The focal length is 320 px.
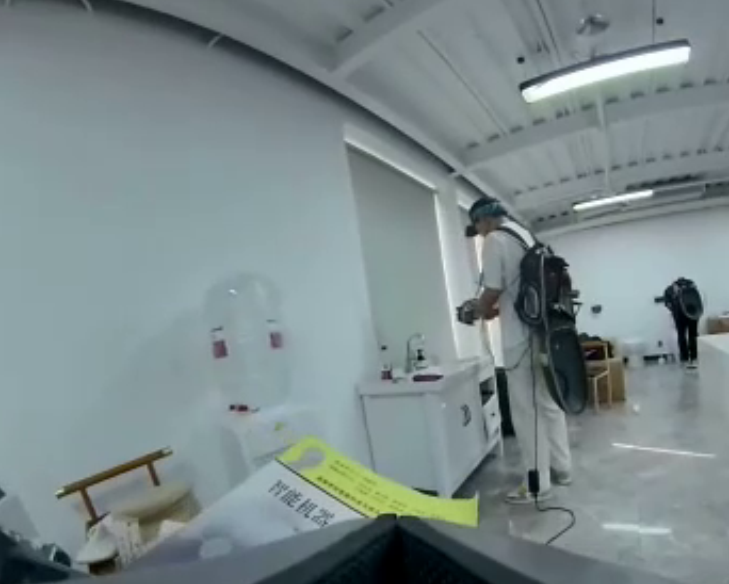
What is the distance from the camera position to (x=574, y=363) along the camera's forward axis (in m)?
1.444

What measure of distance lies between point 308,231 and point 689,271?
18.225 feet

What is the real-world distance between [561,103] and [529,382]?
2721 millimetres

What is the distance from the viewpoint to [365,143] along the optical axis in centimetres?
264.1

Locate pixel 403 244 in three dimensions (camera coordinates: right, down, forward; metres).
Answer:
(0.347, -0.434, 2.903)

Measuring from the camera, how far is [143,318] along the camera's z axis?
1098mm

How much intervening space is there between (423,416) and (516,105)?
2891mm

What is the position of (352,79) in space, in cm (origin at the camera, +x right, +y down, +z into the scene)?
(-10.7, -151.7, 218.9)

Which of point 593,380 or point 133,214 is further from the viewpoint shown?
point 593,380

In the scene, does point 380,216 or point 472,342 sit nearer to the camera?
point 380,216

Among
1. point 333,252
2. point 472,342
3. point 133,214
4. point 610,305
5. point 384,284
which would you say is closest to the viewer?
point 133,214

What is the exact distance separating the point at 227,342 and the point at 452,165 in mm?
3183

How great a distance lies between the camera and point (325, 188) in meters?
2.024

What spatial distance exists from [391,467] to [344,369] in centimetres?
63.7

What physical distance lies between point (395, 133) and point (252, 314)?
98.00 inches

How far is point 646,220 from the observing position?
4.049m

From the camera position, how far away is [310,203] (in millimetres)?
1899

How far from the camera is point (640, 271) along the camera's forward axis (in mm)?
4113

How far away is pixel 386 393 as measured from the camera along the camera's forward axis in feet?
5.499

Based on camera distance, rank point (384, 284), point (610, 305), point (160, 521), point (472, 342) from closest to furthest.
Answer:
1. point (160, 521)
2. point (384, 284)
3. point (472, 342)
4. point (610, 305)

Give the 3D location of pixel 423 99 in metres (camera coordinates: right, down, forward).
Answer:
(0.463, -1.671, 2.634)

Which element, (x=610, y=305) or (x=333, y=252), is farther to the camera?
(x=610, y=305)

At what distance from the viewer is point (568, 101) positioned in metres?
2.558
